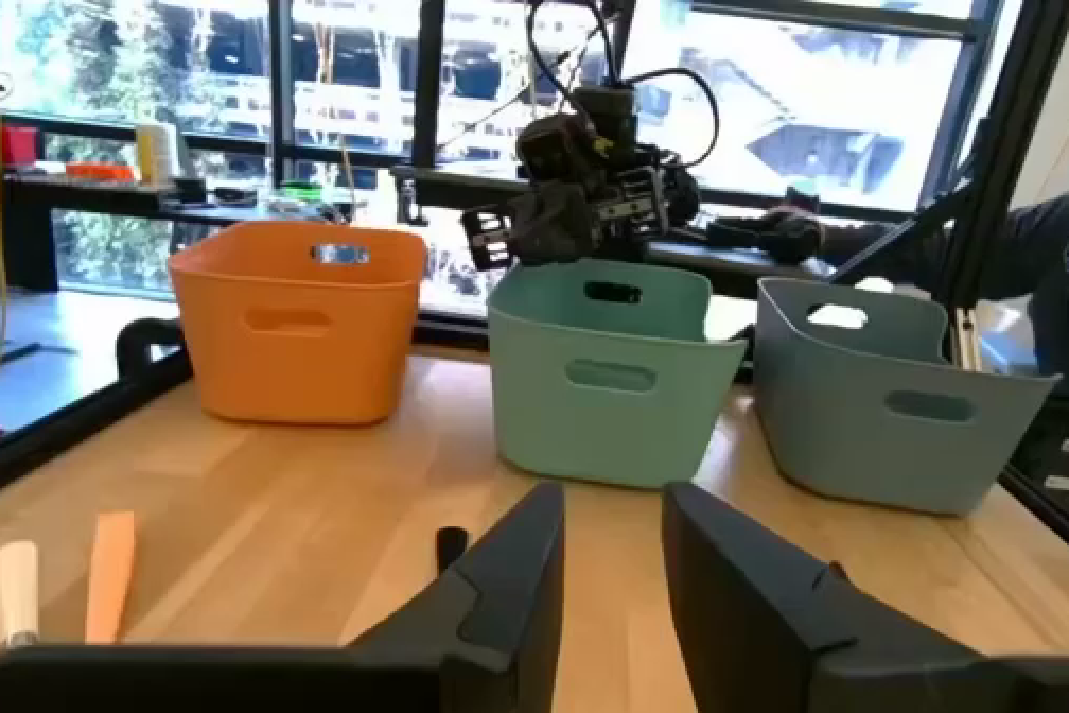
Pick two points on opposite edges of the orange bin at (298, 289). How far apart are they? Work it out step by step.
Actual span ≈ 17.1 cm
Edge pixels: (182, 314), (412, 329)
Span in pixels = √((412 − 182)² + (329 − 314)²) = 230 px
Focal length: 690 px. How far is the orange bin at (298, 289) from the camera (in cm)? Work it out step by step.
Depth = focal length × actual span ÷ span in pixels = 690 × 17.1 ÷ 230 = 51.3 cm
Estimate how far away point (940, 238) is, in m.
0.727
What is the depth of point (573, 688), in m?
0.324
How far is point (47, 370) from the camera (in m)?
2.685
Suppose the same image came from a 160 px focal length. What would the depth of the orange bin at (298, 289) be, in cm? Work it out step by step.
Depth = focal length × actual span ÷ span in pixels = 160 × 17.1 ÷ 230 = 11.9 cm
